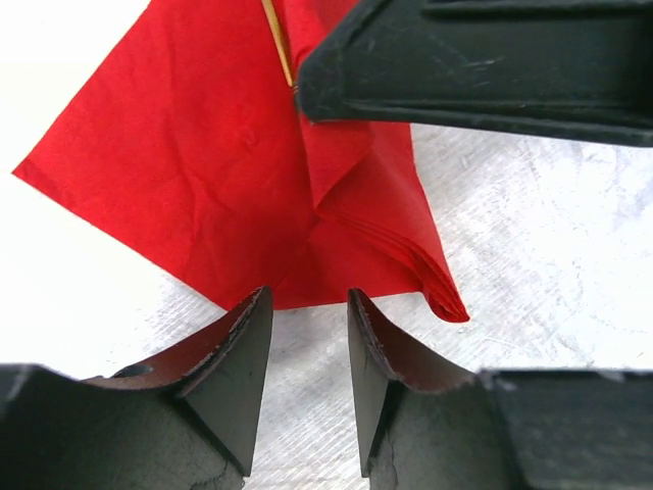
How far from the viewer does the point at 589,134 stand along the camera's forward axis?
0.08 m

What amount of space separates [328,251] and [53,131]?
0.401ft

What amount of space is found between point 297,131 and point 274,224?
4.2 centimetres

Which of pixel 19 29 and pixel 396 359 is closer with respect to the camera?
pixel 396 359

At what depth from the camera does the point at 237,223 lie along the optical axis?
0.17m

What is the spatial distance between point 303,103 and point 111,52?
0.359 feet

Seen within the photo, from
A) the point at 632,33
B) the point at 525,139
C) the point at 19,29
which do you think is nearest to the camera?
the point at 632,33

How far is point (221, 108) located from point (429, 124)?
108 millimetres

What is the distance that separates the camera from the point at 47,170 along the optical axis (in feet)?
0.52

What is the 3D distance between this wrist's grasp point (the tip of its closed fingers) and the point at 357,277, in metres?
0.05

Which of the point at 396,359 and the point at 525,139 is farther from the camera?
the point at 525,139

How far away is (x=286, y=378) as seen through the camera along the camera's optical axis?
18.7 centimetres

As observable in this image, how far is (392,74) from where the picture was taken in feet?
0.30

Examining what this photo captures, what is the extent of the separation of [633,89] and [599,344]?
19.8 cm

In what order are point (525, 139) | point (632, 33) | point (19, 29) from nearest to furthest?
point (632, 33) → point (19, 29) → point (525, 139)

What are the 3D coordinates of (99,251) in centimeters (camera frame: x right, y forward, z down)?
(-9.3, 16.5, 0.1)

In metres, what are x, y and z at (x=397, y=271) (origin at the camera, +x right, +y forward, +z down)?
(0.035, 0.195, 0.010)

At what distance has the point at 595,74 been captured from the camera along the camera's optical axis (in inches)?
3.22

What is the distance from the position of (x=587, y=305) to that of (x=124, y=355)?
241 mm

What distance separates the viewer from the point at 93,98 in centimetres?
15.9

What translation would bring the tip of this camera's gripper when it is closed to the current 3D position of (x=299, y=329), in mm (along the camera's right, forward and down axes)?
(-7, 38, 20)

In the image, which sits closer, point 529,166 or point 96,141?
point 96,141

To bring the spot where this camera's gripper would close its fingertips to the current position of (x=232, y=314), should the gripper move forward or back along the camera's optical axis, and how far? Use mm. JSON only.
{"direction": "back", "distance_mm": 36}

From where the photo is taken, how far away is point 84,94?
6.22 inches

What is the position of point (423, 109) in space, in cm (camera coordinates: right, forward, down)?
(2.3, 9.2, -3.2)

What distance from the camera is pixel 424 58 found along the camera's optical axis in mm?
88

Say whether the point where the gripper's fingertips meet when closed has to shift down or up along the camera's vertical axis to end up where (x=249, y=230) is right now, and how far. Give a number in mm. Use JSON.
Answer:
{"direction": "up", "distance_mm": 26}
